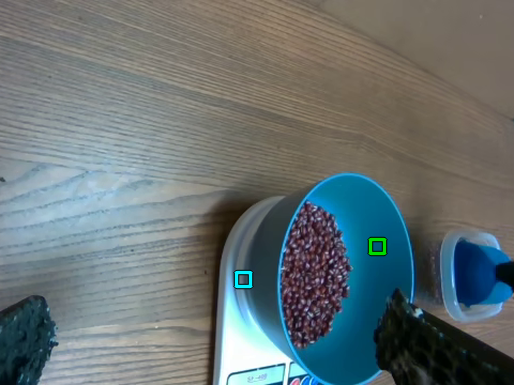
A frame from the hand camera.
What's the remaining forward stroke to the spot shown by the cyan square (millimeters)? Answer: 159mm
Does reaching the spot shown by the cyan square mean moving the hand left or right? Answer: right
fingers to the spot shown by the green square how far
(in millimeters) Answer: 288mm
